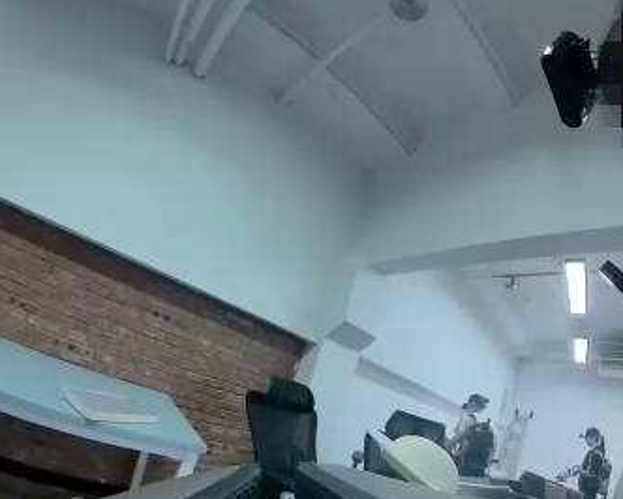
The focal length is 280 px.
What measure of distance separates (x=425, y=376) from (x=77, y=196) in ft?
11.45

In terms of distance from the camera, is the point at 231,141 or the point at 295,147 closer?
the point at 231,141

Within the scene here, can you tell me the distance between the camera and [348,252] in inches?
96.02

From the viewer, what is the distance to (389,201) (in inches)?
96.98

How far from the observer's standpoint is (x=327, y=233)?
235.0 cm

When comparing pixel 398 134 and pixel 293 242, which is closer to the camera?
pixel 293 242

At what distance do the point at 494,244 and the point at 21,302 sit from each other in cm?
268.6

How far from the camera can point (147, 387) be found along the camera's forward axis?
1364mm

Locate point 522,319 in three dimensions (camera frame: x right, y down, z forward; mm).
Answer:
(3495, 948, 4112)

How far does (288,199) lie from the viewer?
2.16m

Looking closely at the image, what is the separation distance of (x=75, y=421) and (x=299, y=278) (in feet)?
5.44

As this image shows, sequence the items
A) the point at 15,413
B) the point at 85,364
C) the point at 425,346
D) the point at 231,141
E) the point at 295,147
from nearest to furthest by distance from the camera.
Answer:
the point at 15,413
the point at 85,364
the point at 231,141
the point at 295,147
the point at 425,346

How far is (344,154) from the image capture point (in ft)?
8.78

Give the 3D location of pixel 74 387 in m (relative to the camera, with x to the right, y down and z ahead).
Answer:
(-0.953, 0.503, 0.804)

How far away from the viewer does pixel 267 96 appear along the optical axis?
2238 millimetres

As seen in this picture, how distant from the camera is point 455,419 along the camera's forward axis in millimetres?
3526

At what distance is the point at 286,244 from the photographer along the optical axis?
206.5 cm

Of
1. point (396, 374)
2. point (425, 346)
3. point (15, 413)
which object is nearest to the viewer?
point (15, 413)

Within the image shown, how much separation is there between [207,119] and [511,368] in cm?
696.5

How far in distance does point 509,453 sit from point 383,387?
4.74 meters

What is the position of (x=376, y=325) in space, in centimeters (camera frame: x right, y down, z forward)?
(51.9, 57.9, 217.1)

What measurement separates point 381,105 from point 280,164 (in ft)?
3.11

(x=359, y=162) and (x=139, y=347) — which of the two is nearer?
(x=139, y=347)
